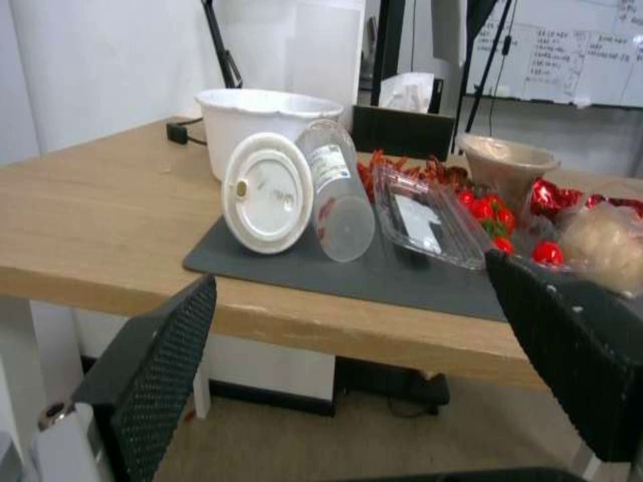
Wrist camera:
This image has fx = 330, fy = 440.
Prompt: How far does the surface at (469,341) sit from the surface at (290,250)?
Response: Best guess: 16.9 centimeters.

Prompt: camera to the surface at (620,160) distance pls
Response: It's 267.3 centimeters away.

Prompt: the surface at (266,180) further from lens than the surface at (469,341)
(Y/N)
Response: Y.

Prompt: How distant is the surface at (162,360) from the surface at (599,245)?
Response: That's roughly 38.3 centimeters.

